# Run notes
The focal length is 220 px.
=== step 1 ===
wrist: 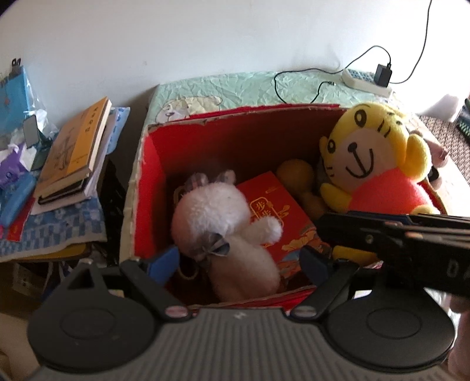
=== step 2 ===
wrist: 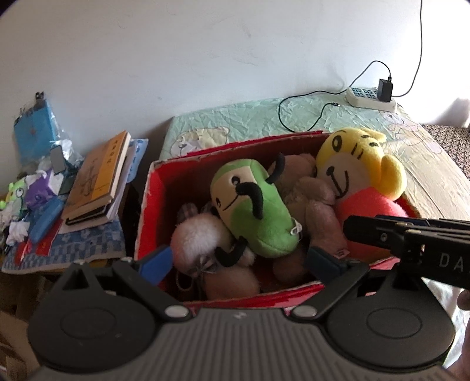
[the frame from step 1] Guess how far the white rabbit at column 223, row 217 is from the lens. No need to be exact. Maybe 18 cm.
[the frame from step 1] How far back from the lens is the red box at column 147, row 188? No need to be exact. The depth is 19 cm.
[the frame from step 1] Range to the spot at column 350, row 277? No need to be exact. 8 cm from the camera.
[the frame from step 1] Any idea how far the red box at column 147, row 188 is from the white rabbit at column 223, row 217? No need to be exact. Around 8 cm.
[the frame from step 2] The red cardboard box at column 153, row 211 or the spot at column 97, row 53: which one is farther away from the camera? The spot at column 97, row 53 is deeper.
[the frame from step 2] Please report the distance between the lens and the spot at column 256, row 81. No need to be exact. About 60 cm.
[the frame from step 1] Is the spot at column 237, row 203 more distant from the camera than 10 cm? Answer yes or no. Yes.
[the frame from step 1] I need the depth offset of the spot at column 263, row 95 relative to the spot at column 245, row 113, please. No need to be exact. Roughly 26 cm farther from the camera.
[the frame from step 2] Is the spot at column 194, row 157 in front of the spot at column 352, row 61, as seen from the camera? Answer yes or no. Yes.
